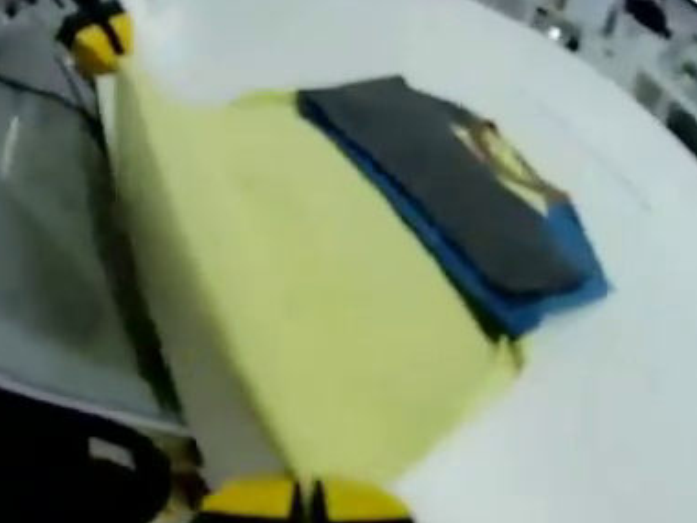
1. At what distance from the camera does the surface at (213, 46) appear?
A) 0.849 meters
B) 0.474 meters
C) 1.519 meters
B
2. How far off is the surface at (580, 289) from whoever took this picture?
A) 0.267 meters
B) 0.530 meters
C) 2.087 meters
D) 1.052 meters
A
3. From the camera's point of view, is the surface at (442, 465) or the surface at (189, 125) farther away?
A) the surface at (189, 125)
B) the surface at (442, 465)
A
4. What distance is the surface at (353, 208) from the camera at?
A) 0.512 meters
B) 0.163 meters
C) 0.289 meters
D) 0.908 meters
C
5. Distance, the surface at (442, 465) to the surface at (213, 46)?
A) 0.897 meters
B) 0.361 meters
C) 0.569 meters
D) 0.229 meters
C
